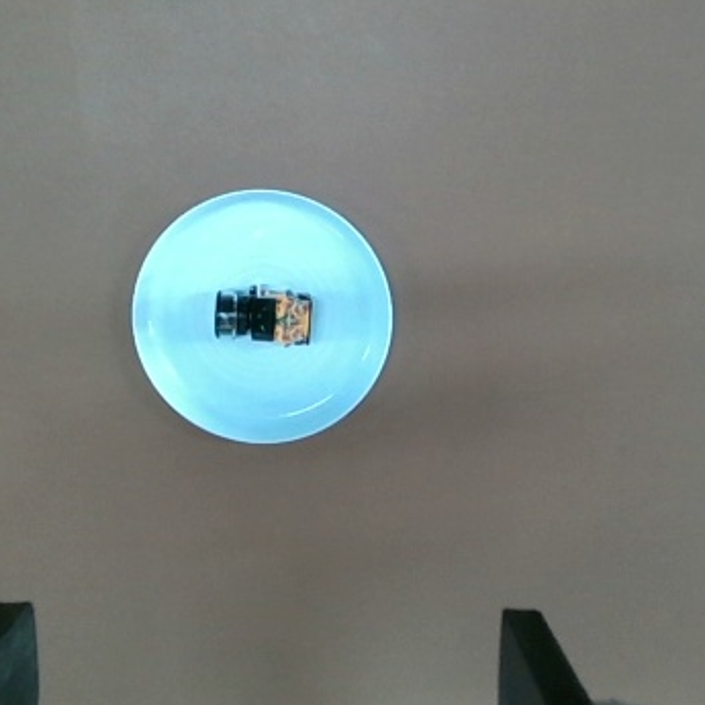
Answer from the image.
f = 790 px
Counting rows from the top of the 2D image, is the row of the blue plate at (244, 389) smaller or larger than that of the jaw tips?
Smaller
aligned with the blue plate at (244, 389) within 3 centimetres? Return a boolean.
False
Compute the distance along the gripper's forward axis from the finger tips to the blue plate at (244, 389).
0.430 metres
